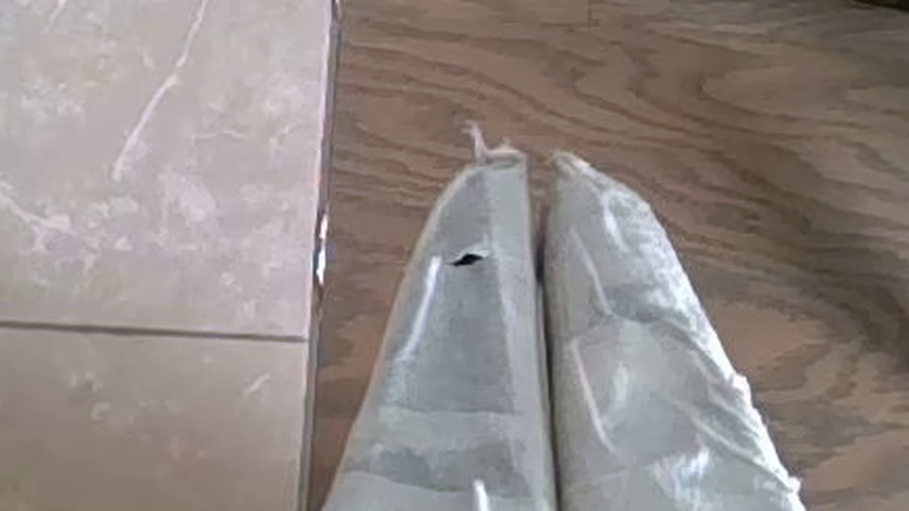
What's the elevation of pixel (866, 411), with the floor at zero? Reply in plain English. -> Measured up from the floor, pixel (866, 411) is at 0.0 inches.
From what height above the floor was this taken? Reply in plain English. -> The lens's height over the floor is 25.4 inches.
